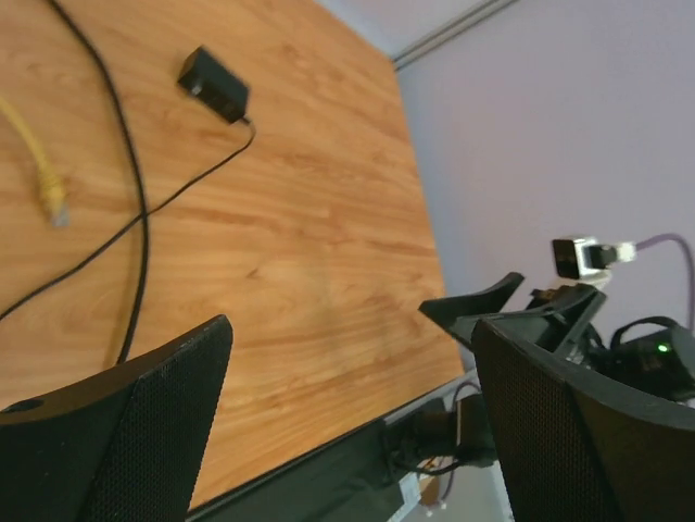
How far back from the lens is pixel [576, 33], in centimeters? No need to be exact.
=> Roughly 79 cm from the viewpoint.
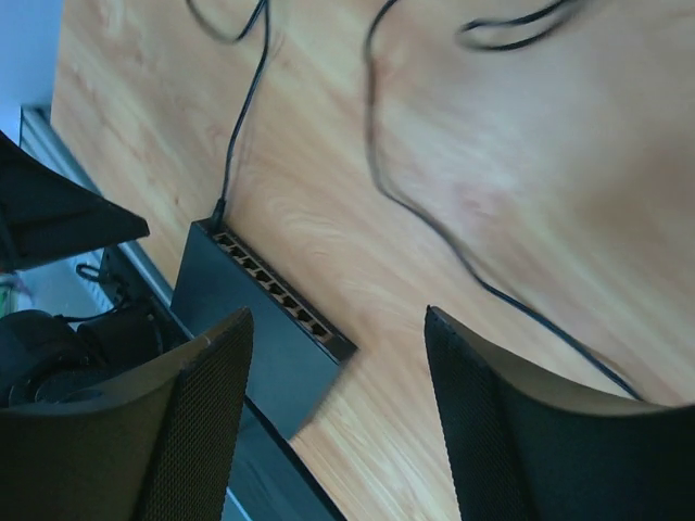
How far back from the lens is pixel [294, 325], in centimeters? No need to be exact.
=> Roughly 29 cm from the viewpoint.
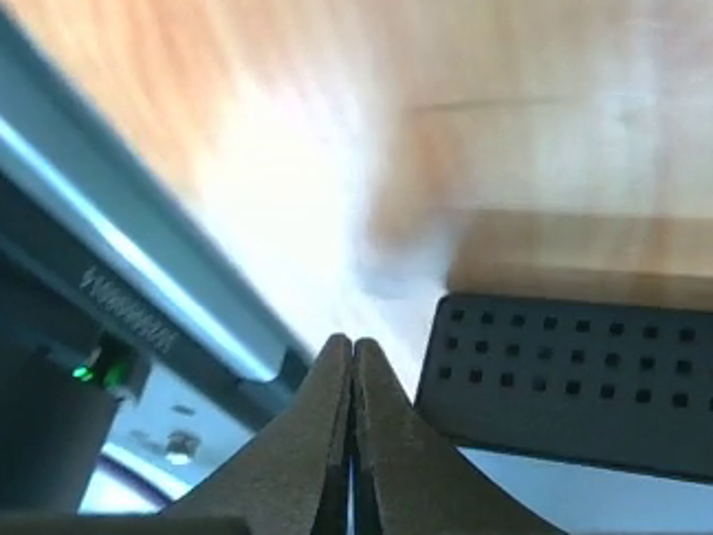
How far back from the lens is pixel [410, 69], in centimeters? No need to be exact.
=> Roughly 9 cm from the viewpoint.
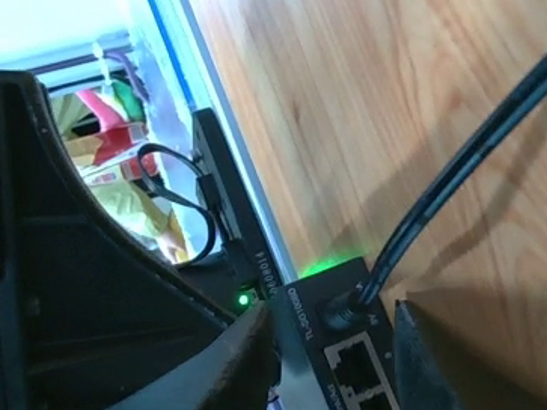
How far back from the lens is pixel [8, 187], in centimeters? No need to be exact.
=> Roughly 15 cm from the viewpoint.
